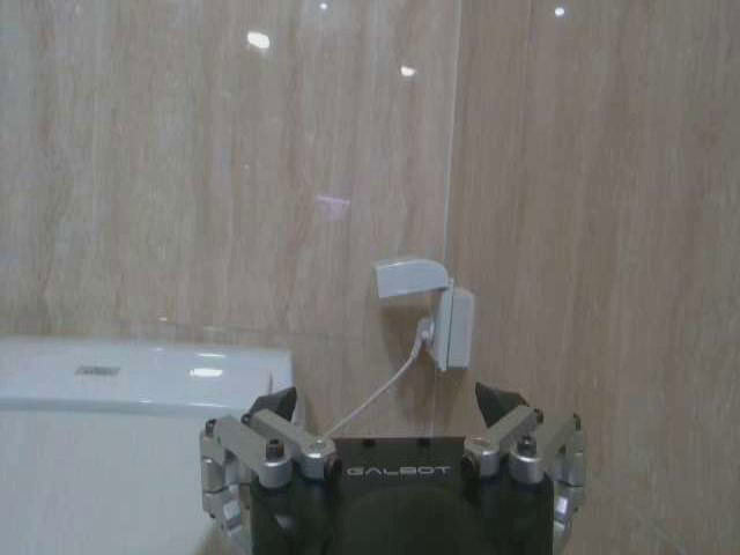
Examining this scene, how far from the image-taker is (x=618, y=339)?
318mm

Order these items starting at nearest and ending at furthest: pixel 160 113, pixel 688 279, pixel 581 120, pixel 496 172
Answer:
1. pixel 688 279
2. pixel 581 120
3. pixel 496 172
4. pixel 160 113

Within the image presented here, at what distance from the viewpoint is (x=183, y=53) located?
2.184 ft

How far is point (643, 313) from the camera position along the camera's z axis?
0.962 ft

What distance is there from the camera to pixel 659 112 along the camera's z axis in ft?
0.94

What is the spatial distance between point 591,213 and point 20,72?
34.61 inches

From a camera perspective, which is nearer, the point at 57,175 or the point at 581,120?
the point at 581,120

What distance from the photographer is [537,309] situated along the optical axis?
0.44 metres

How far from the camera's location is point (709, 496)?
0.24m

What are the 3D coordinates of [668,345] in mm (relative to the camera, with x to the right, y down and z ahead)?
(218, 34, 271)

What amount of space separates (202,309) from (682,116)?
66.9 cm

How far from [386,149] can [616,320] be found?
486 mm

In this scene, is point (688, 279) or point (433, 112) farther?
point (433, 112)

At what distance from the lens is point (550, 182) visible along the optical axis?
0.42m

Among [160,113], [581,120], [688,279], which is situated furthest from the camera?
[160,113]

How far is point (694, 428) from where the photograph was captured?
0.25 meters

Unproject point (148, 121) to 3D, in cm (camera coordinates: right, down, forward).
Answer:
(-39.4, -21.4, 65.5)

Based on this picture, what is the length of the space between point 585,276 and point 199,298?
59.6 cm

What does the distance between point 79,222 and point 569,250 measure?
0.75 metres

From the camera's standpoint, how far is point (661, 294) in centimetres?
27.8

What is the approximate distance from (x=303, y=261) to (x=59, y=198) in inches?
16.50

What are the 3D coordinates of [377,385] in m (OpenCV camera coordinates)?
(0.010, 0.144, 0.707)

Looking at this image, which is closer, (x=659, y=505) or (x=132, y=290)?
(x=659, y=505)
